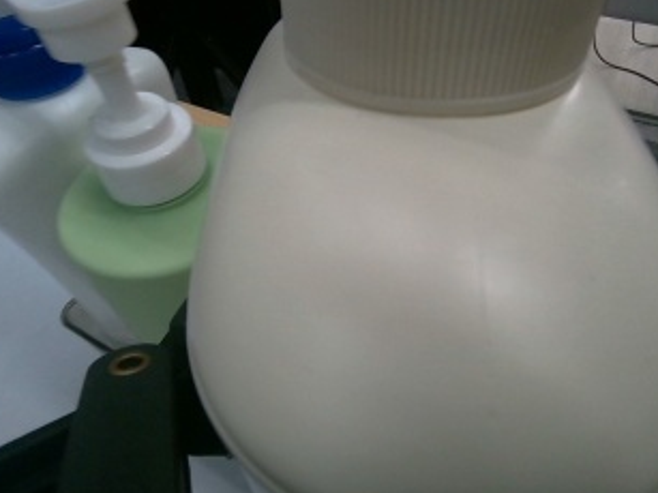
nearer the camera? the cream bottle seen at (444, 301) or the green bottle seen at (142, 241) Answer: cream bottle
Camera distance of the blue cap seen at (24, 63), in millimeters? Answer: 174
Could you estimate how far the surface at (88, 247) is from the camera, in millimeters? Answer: 157
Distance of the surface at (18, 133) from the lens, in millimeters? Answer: 180
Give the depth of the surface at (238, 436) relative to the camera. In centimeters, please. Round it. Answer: 6
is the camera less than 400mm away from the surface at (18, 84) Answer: Yes.
